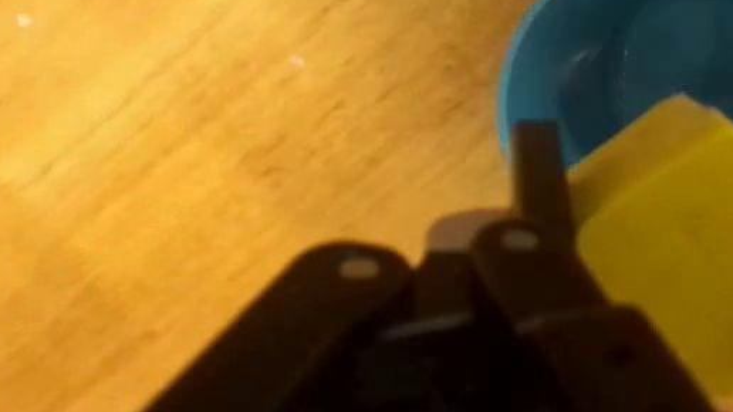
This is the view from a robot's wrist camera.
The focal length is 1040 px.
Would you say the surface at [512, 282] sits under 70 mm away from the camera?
No.

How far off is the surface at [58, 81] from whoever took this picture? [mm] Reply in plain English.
About 352 mm.

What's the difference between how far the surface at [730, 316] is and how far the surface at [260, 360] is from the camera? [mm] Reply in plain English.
42 mm farther.

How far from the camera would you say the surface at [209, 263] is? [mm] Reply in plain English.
359 mm, roughly.

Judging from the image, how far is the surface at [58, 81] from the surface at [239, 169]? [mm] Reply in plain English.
Approximately 65 mm.

